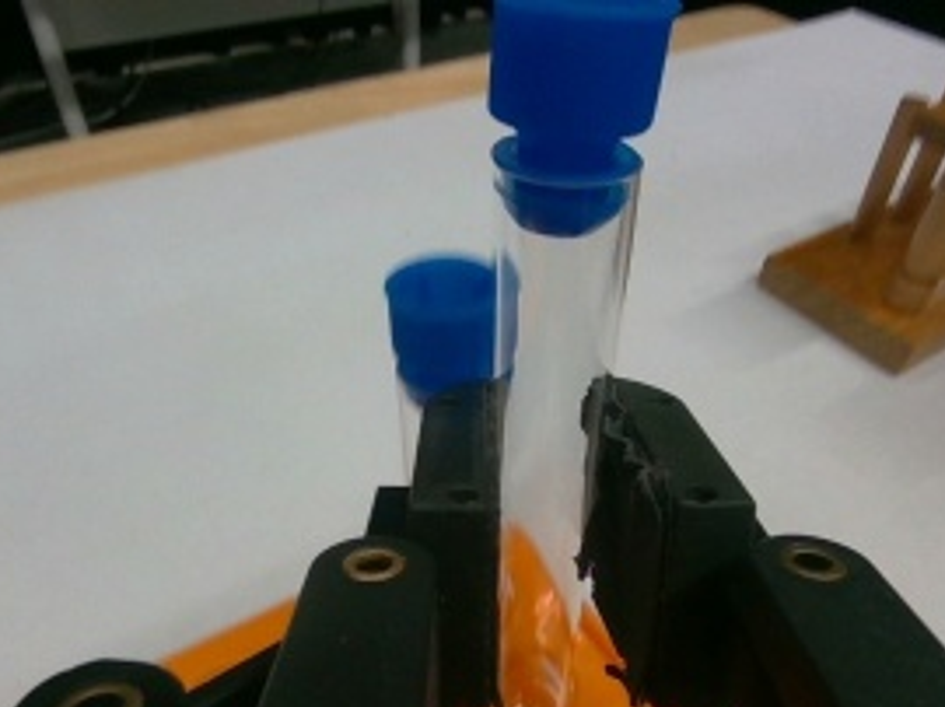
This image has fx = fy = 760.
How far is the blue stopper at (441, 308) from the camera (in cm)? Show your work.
Actual size ≈ 1.7 cm
Endpoints: (441, 257), (441, 390)
Size in the image = 390 - 257 = 133 px
Distance = focal length * actual size / size in the image = 760 * 1.7 / 133 = 9.7 cm
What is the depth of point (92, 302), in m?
0.288
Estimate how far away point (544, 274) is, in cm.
6.5
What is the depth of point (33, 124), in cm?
175.4
